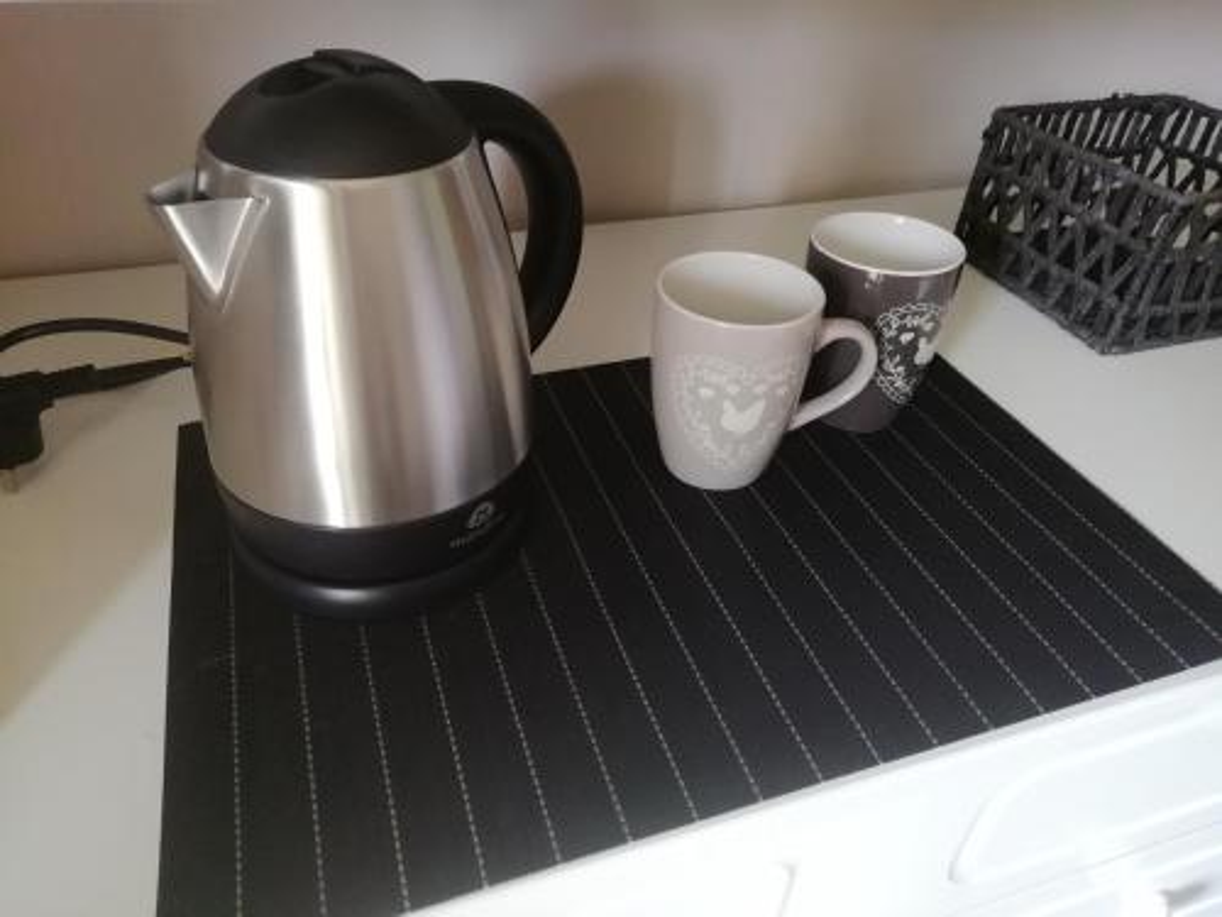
Give me the range from the camera to the black kettle base. (Unit: meters) Round it.
0.58 m
Give me a length estimate for the electric kettle. (Unit: meters) Round it.
0.23 m
Does the width of the black kettle handle at pixel <538, 194> exceed 0.01 m?
yes
Actual length of the black mug at pixel <883, 301>, please. (Unit: meters) Round it.
0.12 m
What depth does the camera see the black kettle handle at pixel <538, 194> at? (Unit: meters) Round it.
0.62 m
